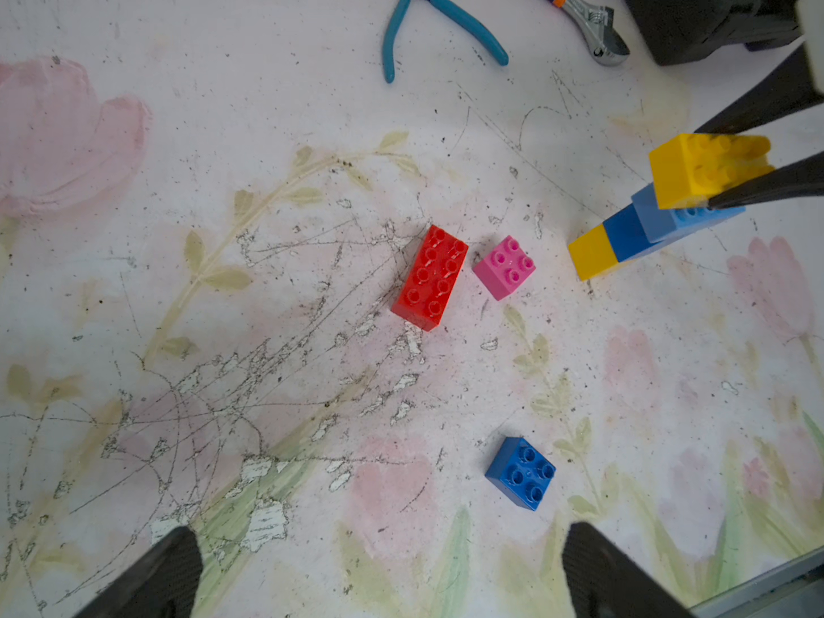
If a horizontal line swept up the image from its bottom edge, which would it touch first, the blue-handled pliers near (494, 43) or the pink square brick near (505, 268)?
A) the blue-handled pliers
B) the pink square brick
B) the pink square brick
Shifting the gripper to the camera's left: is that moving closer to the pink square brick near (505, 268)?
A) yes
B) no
B) no
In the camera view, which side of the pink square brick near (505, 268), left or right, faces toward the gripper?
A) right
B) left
B) left
